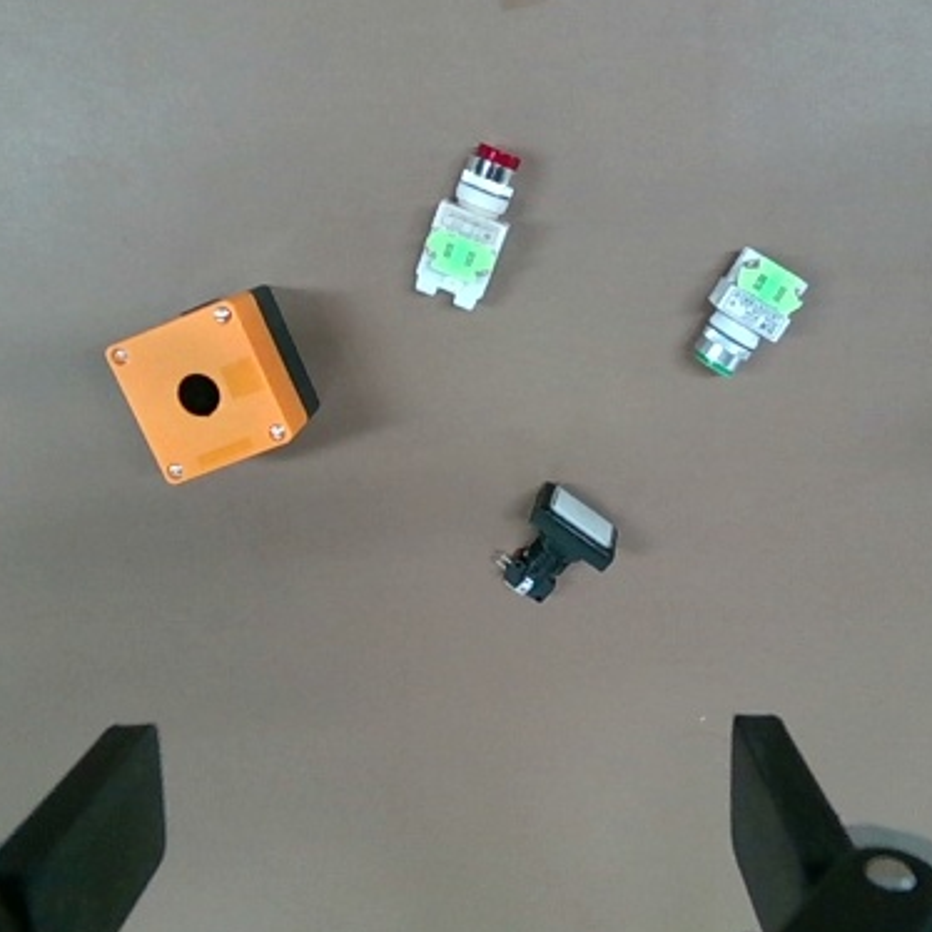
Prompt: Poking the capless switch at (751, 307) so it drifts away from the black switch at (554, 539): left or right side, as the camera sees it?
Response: Left

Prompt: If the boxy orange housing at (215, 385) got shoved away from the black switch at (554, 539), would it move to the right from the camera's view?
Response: No

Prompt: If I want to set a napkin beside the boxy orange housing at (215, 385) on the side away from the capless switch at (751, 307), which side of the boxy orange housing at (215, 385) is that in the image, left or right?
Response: Left

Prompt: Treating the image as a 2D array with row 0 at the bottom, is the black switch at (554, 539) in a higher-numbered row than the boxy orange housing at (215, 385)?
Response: No

